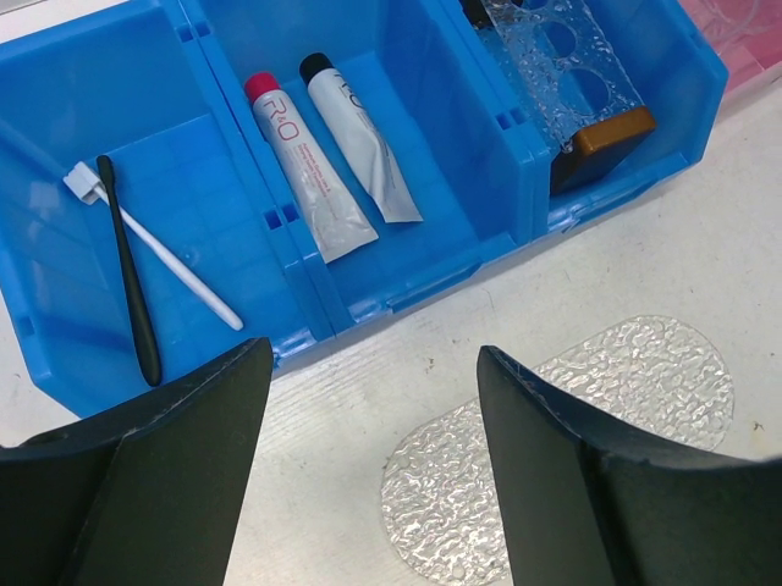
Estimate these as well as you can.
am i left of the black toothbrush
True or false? false
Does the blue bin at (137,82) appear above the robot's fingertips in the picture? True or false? True.
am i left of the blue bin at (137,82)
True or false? false
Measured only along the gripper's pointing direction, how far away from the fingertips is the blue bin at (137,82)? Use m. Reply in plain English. Still 0.244 m.
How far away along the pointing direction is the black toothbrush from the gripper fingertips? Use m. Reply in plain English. Something like 0.107 m.
